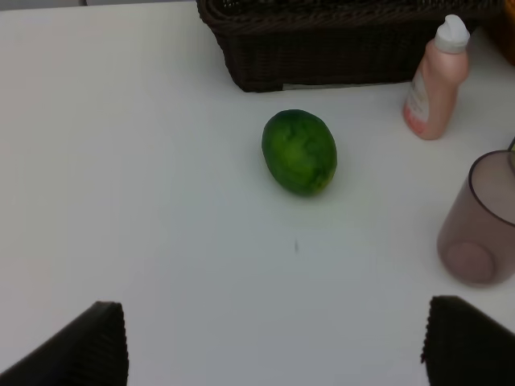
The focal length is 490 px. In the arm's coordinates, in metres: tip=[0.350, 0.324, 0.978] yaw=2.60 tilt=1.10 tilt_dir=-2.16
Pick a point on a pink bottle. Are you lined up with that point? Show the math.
Pink bottle: at (436, 85)
Spot straight below the gripper: below the picture
Error right in the picture ≈ 0.169 m
Error up in the picture ≈ 0.301 m
Picture right, in the arm's axes = (cos(yaw), sin(yaw)) = (cos(2.60), sin(2.60)) = (-0.857, 0.516)
Picture up, in the arm's axes = (-sin(yaw), cos(yaw)) = (-0.516, -0.857)
Move = error right × picture right + error up × picture up = 0.169 × (-0.857, 0.516) + 0.301 × (-0.516, -0.857) = (-0.300, -0.171) m
New position = tip + move = (0.350, 0.324) + (-0.300, -0.171) = (0.050, 0.153) m
Length of the move = √((-0.300)² + (-0.171)²) = 0.345 m
Lined up (within 0.02 m)? 0.345 ≥ 0.02, so no
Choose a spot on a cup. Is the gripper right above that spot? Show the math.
Cup: at (481, 220)
Spot straight below the gripper: below the picture
Error right in the picture ≈ 0.161 m
Error up in the picture ≈ 0.144 m
Picture right, in the arm's axes = (cos(yaw), sin(yaw)) = (cos(2.60), sin(2.60)) = (-0.857, 0.516)
Picture up, in the arm's axes = (-sin(yaw), cos(yaw)) = (-0.516, -0.857)
Move = error right × picture right + error up × picture up = 0.161 × (-0.857, 0.516) + 0.144 × (-0.516, -0.857) = (-0.212, -0.040) m
New position = tip + move = (0.350, 0.324) + (-0.212, -0.040) = (0.138, 0.284) m
Length of the move = √((-0.212)² + (-0.040)²) = 0.216 m
Lined up (within 0.02 m)? 0.216 ≥ 0.02, so no
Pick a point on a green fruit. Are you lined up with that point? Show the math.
Green fruit: at (298, 153)
Spot straight below the gripper: below the picture
Error right in the picture ≈ 0.047 m
Error up in the picture ≈ 0.242 m
Picture right, in the arm's axes = (cos(yaw), sin(yaw)) = (cos(2.60), sin(2.60)) = (-0.857, 0.516)
Picture up, in the arm's axes = (-sin(yaw), cos(yaw)) = (-0.516, -0.857)
Move = error right × picture right + error up × picture up = 0.047 × (-0.857, 0.516) + 0.242 × (-0.516, -0.857) = (-0.165, -0.183) m
New position = tip + move = (0.350, 0.324) + (-0.165, -0.183) = (0.185, 0.141) m
Length of the move = √((-0.165)² + (-0.183)²) = 0.246 m
Lined up (within 0.02 m)? 0.246 ≥ 0.02, so no
